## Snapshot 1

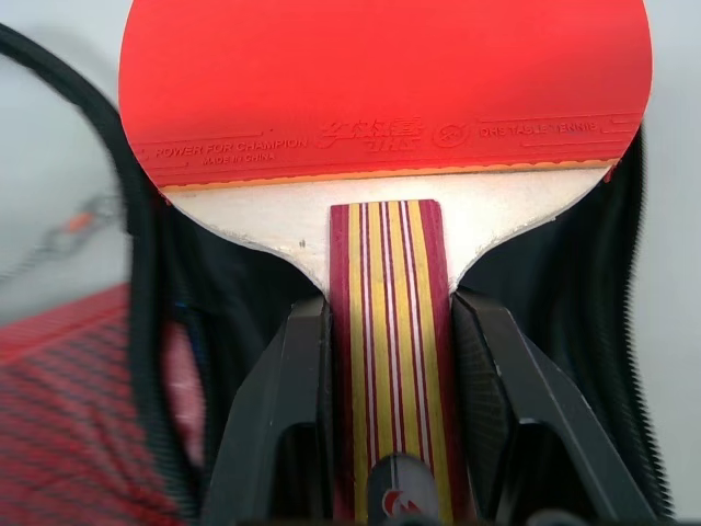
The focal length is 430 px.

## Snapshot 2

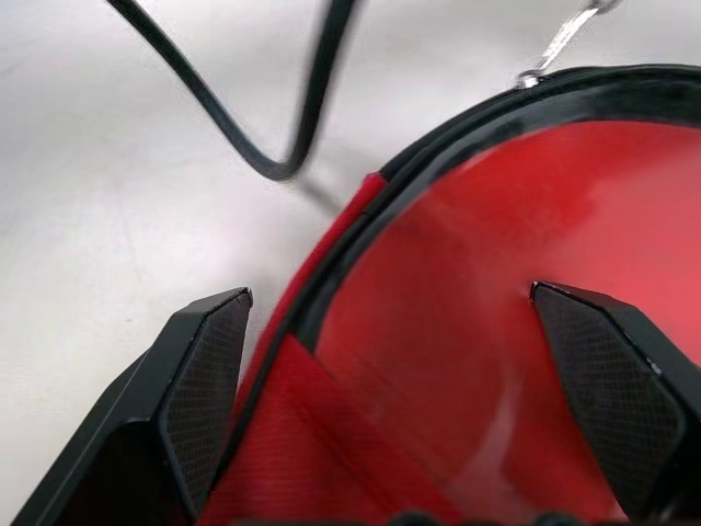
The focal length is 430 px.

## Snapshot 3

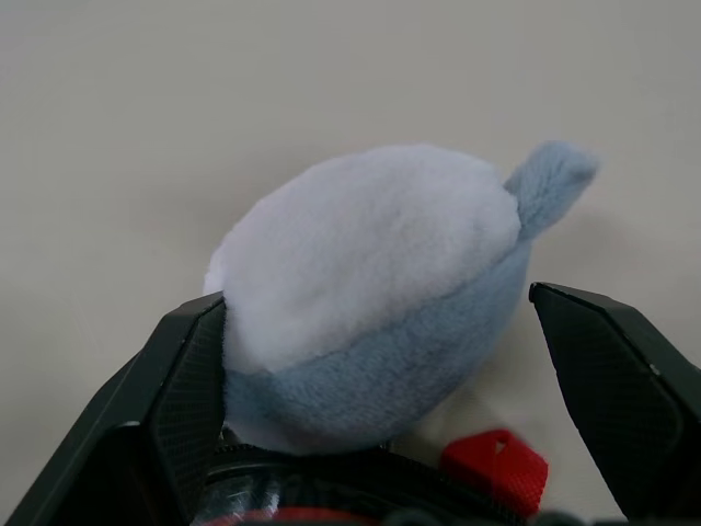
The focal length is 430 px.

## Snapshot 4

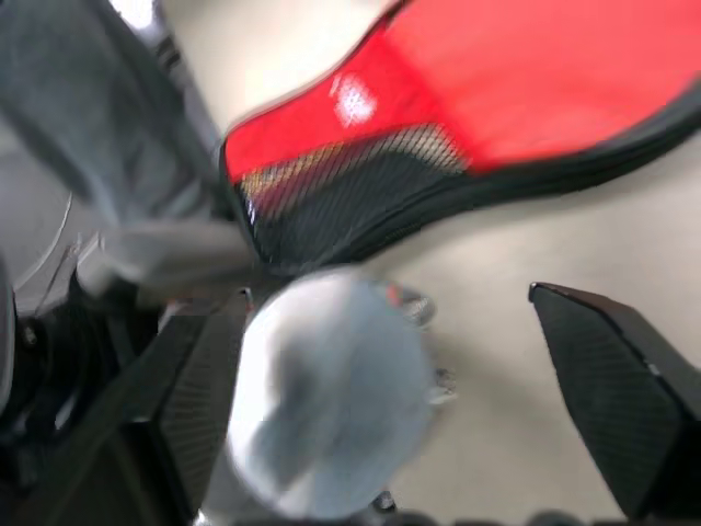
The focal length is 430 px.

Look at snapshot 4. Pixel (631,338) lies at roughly 0.070 meters from the camera.
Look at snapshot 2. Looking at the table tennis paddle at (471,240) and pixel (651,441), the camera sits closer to pixel (651,441).
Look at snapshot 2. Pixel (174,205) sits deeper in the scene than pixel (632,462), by 0.086 meters.
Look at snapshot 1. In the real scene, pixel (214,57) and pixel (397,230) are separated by 0.061 meters, point to point.
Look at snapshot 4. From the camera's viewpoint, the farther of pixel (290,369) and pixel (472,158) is pixel (472,158).
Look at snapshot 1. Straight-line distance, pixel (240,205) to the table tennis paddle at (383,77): 0.045 meters.
